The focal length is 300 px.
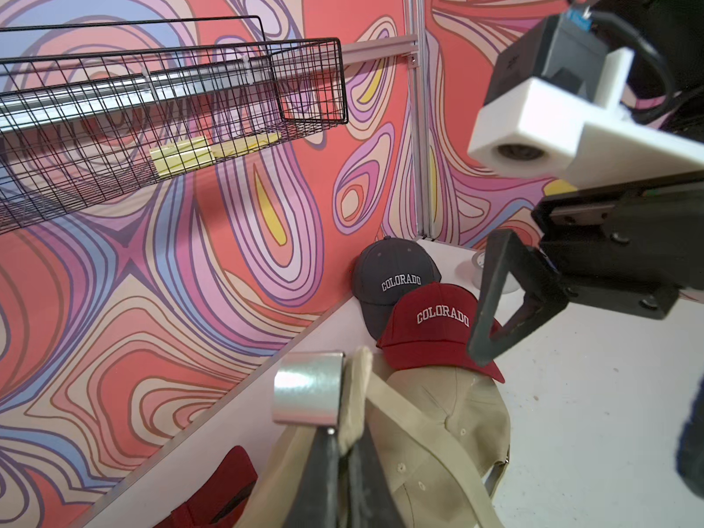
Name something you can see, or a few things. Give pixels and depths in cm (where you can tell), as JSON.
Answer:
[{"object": "red cap", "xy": [430, 329], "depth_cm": 45.5}, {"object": "dark grey cap", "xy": [394, 279], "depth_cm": 59.3}, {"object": "silver buckle", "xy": [309, 389]}]

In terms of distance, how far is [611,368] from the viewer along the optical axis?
44.9cm

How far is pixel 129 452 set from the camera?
0.439m

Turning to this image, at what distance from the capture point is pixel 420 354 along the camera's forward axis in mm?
430

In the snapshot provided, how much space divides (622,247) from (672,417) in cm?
37.6

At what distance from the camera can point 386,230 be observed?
802 millimetres

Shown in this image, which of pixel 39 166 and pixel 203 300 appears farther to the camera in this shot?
pixel 203 300

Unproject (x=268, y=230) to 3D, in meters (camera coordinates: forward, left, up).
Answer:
(0.546, 0.158, 0.059)

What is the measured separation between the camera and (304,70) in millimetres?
494

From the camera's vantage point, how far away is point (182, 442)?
45.9 cm

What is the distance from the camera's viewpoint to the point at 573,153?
0.113 meters

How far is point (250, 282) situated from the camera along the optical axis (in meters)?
0.541

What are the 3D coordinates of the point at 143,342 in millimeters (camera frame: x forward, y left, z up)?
(428, 313, -110)

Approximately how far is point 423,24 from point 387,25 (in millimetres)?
94

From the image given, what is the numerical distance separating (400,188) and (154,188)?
1.905ft

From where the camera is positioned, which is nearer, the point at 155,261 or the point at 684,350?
the point at 155,261

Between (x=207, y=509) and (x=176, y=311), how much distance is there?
254 mm

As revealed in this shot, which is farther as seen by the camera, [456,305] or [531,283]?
[456,305]
